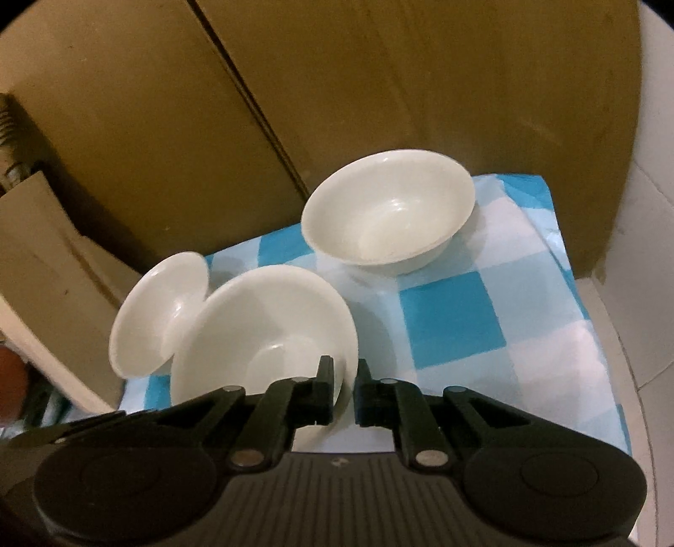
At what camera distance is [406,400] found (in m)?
0.085

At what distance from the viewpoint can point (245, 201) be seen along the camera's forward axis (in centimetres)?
27.1

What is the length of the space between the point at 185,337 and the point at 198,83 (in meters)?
0.183

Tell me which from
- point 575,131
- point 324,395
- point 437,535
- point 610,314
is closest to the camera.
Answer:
point 437,535

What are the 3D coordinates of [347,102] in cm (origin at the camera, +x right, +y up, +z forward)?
(0.6, 13.8, 20.0)

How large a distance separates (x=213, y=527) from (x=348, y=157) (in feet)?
0.817

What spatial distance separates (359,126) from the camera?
21.6cm

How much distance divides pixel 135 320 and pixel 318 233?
0.185 metres

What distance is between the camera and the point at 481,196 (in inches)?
8.87

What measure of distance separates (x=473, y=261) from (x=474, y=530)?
0.183 meters

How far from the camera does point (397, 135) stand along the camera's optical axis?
221mm

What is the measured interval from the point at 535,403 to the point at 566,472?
0.108 metres

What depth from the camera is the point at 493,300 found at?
0.573ft

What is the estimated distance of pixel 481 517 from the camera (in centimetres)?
3.8

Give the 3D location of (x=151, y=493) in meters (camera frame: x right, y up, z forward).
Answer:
(-0.033, -0.036, 0.040)

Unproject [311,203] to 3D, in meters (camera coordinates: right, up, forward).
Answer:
(-0.020, 0.064, 0.222)

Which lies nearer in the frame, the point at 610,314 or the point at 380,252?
the point at 380,252

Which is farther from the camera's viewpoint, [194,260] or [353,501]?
[194,260]

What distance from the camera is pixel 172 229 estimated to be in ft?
0.944

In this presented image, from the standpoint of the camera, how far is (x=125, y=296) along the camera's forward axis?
0.281 meters

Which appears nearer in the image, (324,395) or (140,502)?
(140,502)

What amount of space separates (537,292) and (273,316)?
0.161m

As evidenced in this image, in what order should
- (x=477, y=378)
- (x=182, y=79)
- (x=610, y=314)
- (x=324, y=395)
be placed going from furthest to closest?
(x=610, y=314), (x=182, y=79), (x=477, y=378), (x=324, y=395)
